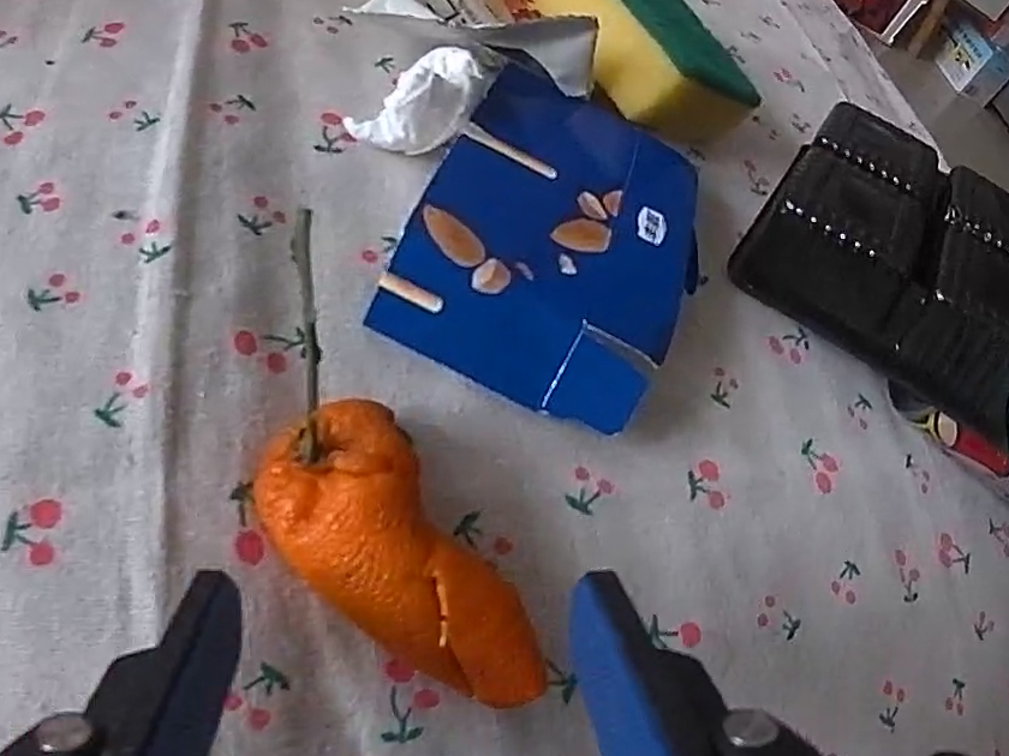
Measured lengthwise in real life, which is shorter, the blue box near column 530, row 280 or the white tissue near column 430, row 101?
white tissue
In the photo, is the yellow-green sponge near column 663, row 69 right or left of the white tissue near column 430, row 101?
right
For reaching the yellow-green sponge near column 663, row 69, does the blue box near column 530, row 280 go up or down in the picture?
up
